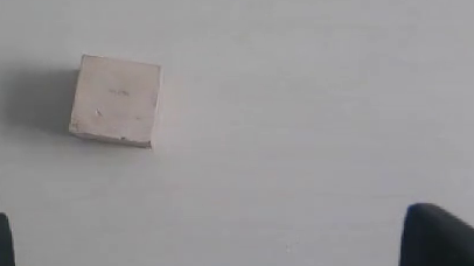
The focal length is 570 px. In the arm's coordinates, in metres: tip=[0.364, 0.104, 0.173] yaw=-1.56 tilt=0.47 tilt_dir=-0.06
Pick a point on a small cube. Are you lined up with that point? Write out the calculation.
Small cube: pixel (114, 107)
Where the gripper would land: (182, 190)
Error right in the image: about -0.035 m
Error up in the image: about 0.041 m
Image right, in the arm's axes = (cos(yaw), sin(yaw)) = (cos(-1.56), sin(-1.56)) = (0.011, -1.000)
Image up, in the arm's axes = (-sin(yaw), cos(yaw)) = (1.000, 0.011)
Move = error right * image right + error up * image up = -0.035 * (0.011, -1.000) + 0.041 * (1.000, 0.011) = (0.041, 0.035) m
New position = tip + move = (0.364, 0.104) + (0.041, 0.035) = (0.405, 0.139) m
Length of the move = sqrt(0.041^2 + 0.035^2) = 0.054 m
Lined up (within 0.02 m)? 0.054 >= 0.02, so no
